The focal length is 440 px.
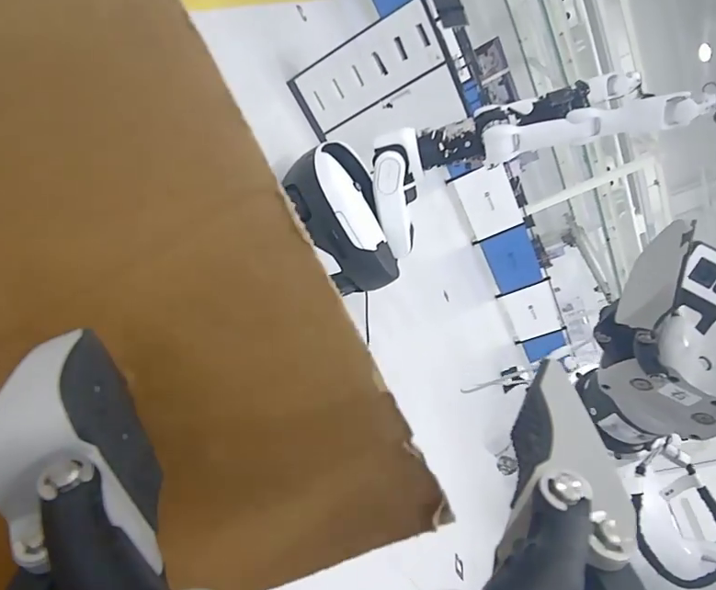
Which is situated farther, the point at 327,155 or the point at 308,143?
the point at 308,143

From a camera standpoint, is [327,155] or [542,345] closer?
[327,155]

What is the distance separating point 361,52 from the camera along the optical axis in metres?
2.56

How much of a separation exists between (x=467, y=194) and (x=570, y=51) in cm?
262.9

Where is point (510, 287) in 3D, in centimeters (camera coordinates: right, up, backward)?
(296.7, 13.7, -887.1)

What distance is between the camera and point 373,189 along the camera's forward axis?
2.09 metres

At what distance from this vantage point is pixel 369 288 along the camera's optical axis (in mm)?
2196

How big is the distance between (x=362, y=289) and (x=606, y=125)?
3.814 feet

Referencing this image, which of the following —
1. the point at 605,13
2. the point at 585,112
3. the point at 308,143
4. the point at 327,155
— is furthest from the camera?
the point at 605,13

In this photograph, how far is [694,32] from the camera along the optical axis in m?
6.15

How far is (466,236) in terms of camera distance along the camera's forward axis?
7.61 meters

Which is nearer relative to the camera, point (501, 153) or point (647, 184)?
point (501, 153)

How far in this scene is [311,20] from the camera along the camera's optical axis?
3664mm

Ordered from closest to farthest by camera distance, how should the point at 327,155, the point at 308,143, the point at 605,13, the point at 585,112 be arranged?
the point at 585,112 < the point at 327,155 < the point at 308,143 < the point at 605,13

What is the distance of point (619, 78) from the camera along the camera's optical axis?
193.0cm

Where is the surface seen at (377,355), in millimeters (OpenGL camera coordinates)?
(115, -352, -2562)

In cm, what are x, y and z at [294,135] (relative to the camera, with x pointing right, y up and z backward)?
(-36.1, 90.4, -256.8)

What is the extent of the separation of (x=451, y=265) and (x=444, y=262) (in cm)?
41.8

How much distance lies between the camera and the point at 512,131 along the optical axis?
5.635 ft

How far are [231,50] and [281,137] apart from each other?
464mm

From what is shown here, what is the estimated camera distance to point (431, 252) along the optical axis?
16.118 feet

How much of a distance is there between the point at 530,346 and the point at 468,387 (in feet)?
17.85

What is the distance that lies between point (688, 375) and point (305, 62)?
346.0 centimetres
